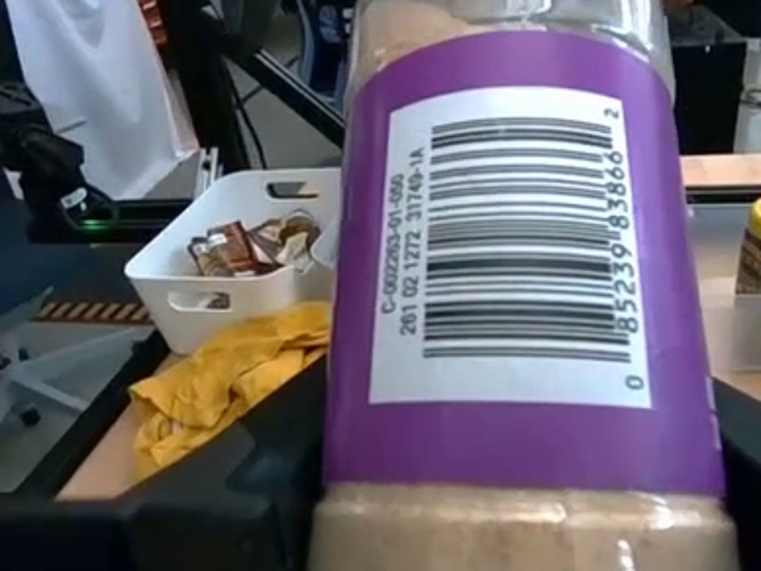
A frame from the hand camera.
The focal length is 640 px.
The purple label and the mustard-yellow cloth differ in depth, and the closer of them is the purple label.
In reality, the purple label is 37 mm wide.
